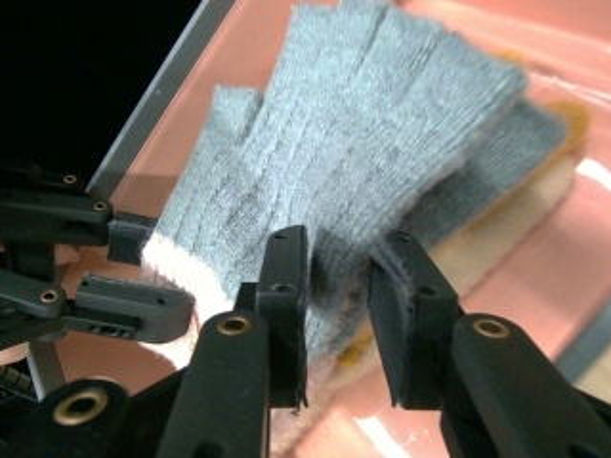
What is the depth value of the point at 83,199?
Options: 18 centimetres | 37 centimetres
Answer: 18 centimetres
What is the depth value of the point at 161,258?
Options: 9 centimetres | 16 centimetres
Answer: 16 centimetres
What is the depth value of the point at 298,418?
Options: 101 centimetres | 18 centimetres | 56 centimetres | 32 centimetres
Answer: 18 centimetres
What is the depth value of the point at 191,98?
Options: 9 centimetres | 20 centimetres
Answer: 20 centimetres
